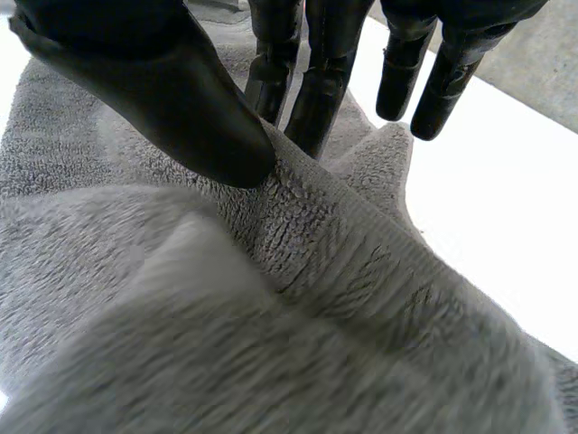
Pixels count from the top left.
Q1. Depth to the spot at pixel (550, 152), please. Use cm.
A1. Around 43.8 centimeters.

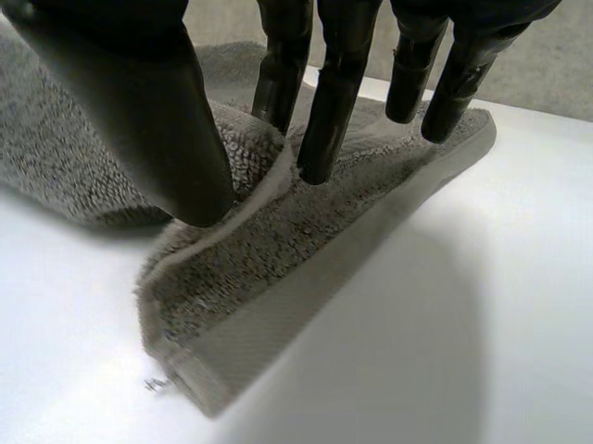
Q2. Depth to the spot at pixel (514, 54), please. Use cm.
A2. Around 52.5 centimeters.

